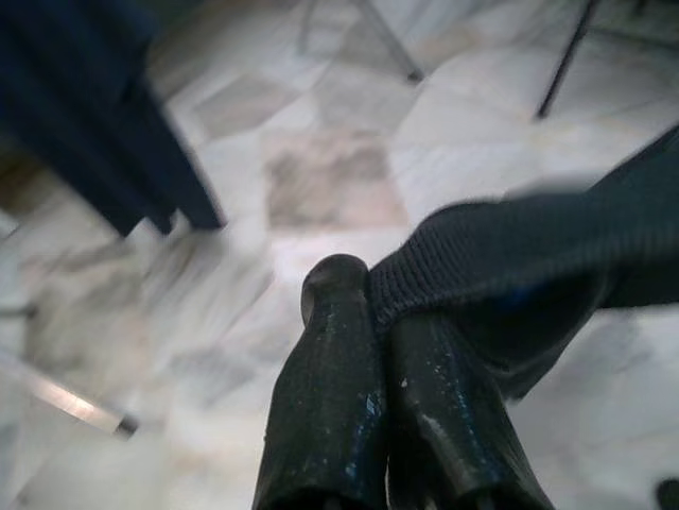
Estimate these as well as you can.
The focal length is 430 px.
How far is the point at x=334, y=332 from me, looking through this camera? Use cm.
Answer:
around 6.5 cm
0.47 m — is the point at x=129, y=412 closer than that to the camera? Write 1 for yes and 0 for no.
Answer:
0
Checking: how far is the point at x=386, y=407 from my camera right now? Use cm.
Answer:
around 6.1 cm
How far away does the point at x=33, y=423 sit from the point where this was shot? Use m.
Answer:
around 0.835 m
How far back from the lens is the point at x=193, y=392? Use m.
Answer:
around 0.787 m
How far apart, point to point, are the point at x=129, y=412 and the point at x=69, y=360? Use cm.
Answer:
around 20.1 cm
